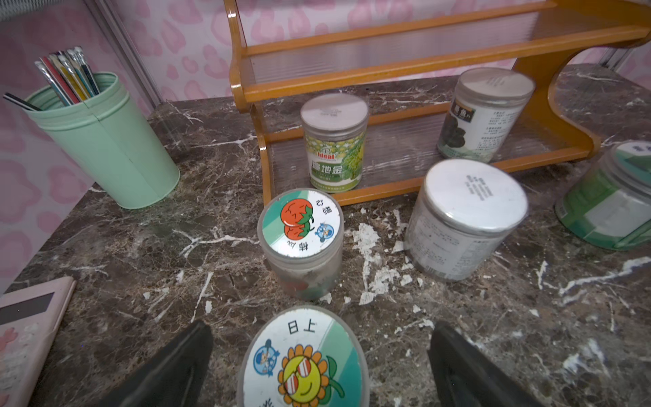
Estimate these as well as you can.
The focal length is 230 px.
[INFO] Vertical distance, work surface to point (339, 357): 9.0 cm
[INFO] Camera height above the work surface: 25.8 cm
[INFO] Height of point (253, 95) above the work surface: 15.6 cm
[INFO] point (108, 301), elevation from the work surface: 0.0 cm
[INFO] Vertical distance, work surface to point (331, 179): 4.2 cm
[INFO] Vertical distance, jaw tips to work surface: 15.3 cm
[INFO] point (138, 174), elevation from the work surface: 5.2 cm
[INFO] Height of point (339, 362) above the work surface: 9.0 cm
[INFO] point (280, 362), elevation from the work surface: 8.9 cm
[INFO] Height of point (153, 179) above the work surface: 3.2 cm
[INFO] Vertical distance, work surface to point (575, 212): 2.3 cm
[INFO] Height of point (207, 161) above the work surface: 0.0 cm
